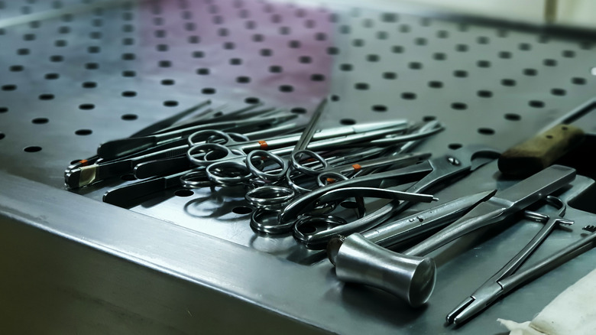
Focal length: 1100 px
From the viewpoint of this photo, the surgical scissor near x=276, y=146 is 0.89 m away.
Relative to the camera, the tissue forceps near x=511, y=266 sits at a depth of 0.72 m.
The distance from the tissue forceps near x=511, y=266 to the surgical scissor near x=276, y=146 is 0.24 m.
